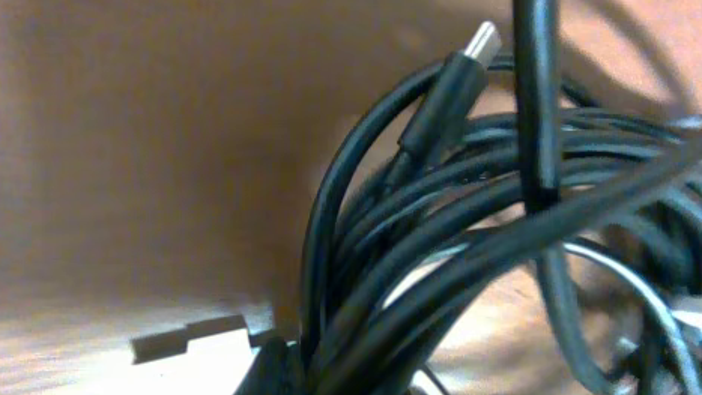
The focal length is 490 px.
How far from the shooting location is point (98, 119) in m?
0.094

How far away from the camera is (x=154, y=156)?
9.8 cm

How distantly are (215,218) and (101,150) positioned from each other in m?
0.027

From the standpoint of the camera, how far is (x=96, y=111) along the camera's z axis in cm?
9.4

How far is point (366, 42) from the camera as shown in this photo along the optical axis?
0.104 meters

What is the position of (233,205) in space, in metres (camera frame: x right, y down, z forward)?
(-0.025, 0.002, 0.104)

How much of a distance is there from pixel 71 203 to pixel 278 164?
4.3cm

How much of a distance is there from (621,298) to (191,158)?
0.126m

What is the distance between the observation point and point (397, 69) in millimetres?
107

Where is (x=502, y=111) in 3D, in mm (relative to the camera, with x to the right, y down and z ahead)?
(36, -21, 119)

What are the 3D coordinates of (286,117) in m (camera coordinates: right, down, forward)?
(-0.014, -0.017, 0.103)

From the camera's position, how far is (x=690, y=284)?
5.59 inches

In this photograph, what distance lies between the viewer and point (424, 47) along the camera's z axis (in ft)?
0.353

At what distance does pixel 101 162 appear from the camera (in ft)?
0.314

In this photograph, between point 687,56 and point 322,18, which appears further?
point 687,56

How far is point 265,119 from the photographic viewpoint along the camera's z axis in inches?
4.02

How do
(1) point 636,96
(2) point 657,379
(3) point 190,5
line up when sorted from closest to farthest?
(3) point 190,5, (1) point 636,96, (2) point 657,379

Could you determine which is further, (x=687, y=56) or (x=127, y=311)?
(x=687, y=56)

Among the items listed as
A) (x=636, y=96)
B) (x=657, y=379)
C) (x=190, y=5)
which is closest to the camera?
(x=190, y=5)

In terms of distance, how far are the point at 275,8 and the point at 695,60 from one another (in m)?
0.105

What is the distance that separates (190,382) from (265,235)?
0.127 feet

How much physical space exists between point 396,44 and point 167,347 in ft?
0.275

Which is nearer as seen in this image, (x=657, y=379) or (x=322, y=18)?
(x=322, y=18)
